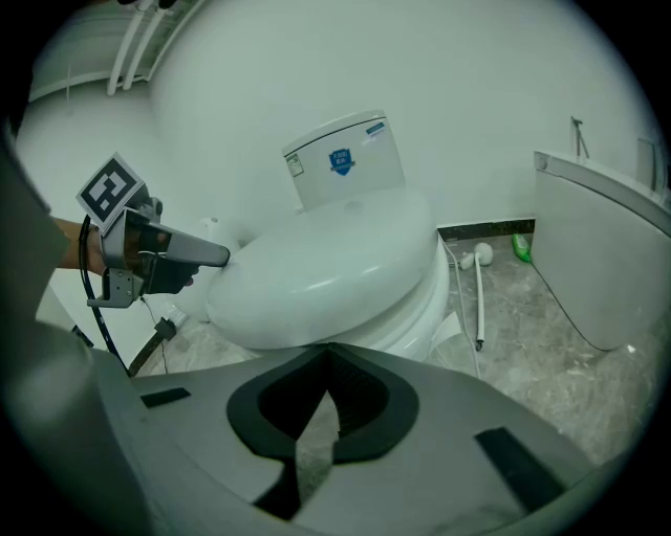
- Using depth, how far is the surface at (185, 312) from the surface at (470, 297)?
- About 1473 mm.
- Using depth, how far is the surface at (355, 166) from the surface at (223, 190)?
- About 1112 mm.
- Using depth, how far is the surface at (472, 302) from the surface at (223, 208)?
- About 1657 mm.
- Determine whether the surface at (355, 166) is positioned farther from the camera than the surface at (223, 190).
- No.
- If I'm looking through this camera, how far away is the surface at (358, 130)?
- About 340 mm.
- What's the depth to the surface at (185, 312)?
- About 759 mm.
- I want to know how far the surface at (472, 302) is from the camera.
- About 481 mm.
